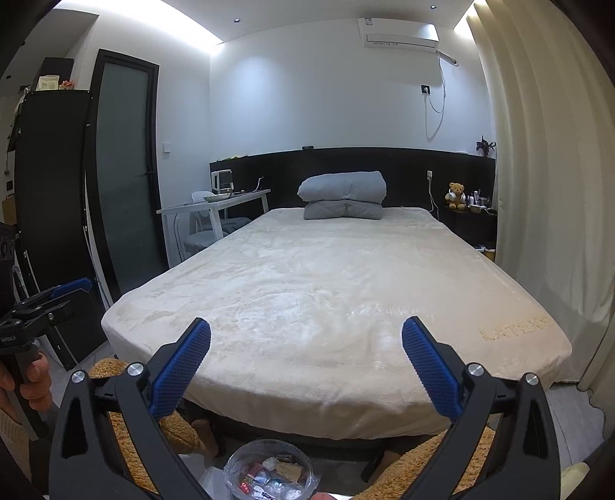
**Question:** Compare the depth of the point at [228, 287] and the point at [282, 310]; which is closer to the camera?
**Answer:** point at [282, 310]

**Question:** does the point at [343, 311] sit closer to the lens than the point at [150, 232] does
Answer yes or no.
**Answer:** yes

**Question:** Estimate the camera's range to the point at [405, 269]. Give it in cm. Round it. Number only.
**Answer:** 82

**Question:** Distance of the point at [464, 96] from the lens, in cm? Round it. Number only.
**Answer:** 157

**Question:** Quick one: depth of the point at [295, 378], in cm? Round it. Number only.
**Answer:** 43

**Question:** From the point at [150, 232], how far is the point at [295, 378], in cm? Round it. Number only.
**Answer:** 176

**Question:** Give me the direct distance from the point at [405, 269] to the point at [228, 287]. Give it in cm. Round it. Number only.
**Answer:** 64

